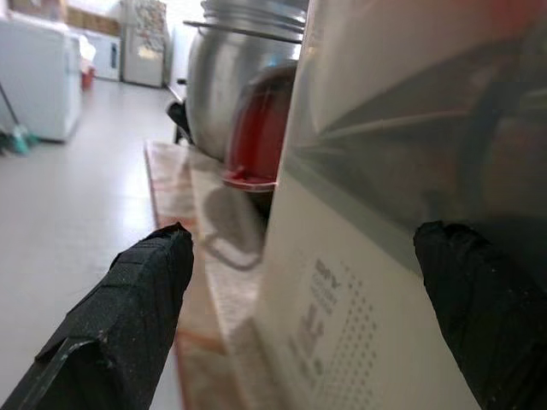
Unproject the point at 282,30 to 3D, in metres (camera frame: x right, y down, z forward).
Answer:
(0.014, -0.286, 0.579)

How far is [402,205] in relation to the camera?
5.10 inches

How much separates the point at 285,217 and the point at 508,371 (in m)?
0.157

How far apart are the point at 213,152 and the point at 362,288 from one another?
584 mm

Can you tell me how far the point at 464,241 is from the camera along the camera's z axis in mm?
87

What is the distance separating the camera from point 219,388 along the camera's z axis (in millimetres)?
220

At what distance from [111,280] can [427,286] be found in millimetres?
80

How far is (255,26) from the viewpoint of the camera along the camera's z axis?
1.913 feet

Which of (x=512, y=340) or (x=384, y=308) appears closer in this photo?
(x=512, y=340)

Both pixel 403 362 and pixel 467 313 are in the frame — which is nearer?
pixel 467 313

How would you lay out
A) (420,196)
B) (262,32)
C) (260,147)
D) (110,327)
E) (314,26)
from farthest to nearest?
(262,32) → (260,147) → (314,26) → (420,196) → (110,327)

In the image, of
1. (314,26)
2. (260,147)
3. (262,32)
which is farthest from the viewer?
(262,32)

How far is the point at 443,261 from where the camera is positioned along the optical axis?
0.291 feet

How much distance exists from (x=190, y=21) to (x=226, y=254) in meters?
0.482

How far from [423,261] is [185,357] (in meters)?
0.195

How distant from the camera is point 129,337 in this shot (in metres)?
0.067

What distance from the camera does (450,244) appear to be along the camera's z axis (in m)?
0.087

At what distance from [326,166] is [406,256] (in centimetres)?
6.8

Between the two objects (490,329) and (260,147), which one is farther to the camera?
(260,147)

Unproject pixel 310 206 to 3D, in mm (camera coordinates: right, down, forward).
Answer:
(19, 2, 187)

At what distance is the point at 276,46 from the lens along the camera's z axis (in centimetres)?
58.2

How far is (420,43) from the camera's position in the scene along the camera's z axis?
128mm

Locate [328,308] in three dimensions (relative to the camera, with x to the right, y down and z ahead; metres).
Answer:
(0.026, 0.050, 0.166)
